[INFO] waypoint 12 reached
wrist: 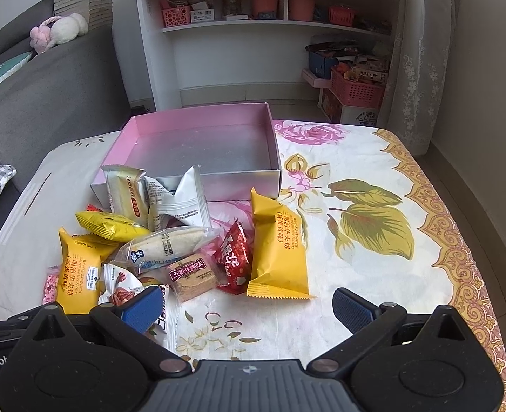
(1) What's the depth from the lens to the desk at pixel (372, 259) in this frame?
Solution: 0.272 m
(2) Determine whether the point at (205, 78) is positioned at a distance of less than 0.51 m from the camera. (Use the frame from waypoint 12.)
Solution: no
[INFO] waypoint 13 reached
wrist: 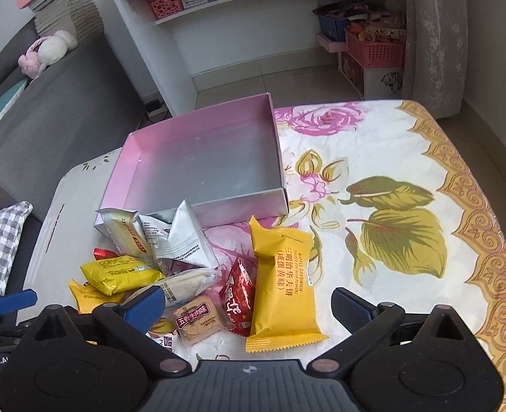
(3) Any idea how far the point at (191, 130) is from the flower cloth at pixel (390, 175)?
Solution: 0.314 m
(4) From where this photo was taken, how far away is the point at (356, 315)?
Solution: 0.098 m
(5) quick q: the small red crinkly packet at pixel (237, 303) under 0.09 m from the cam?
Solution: no
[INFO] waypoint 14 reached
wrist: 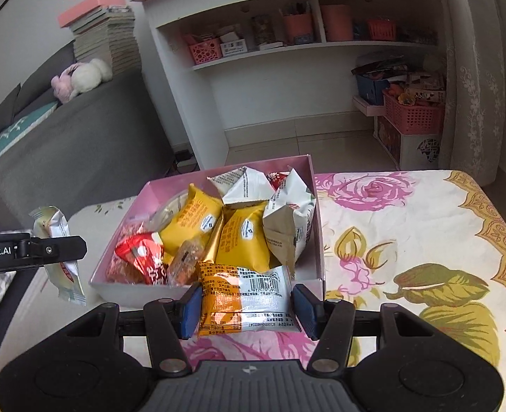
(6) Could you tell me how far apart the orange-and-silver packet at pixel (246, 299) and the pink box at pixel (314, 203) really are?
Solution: 0.160 m
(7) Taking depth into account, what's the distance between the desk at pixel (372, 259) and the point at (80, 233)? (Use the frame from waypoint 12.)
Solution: 0.377 m
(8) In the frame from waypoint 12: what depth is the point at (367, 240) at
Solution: 0.291 m
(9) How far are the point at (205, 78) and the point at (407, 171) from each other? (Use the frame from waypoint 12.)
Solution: 1.097 m
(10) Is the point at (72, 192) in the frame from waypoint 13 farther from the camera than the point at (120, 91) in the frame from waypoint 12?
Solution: no
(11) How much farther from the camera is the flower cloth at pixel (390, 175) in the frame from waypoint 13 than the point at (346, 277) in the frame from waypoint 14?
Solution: 0.058 m
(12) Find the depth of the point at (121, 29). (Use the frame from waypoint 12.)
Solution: 0.858 m
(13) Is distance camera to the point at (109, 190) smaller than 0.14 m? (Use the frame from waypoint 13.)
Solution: no
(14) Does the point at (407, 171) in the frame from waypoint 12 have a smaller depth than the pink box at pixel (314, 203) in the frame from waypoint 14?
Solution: no
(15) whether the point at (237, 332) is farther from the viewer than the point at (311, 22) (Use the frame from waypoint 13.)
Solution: no
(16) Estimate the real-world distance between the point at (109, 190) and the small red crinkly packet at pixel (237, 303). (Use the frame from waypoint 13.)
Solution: 0.259 m
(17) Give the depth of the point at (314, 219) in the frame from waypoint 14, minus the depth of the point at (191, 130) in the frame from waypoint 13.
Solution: -0.159 m
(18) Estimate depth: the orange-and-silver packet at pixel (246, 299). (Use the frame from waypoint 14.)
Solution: 0.115 m
